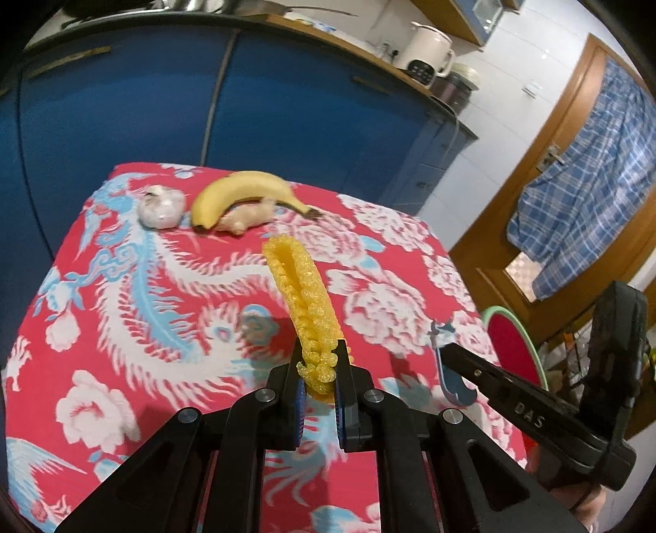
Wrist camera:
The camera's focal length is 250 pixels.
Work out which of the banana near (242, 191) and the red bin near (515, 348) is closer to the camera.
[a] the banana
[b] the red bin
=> a
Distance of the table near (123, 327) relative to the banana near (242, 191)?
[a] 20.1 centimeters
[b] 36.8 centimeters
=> a
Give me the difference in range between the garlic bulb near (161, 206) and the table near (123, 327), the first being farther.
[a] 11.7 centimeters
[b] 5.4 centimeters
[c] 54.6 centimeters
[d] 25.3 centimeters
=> b
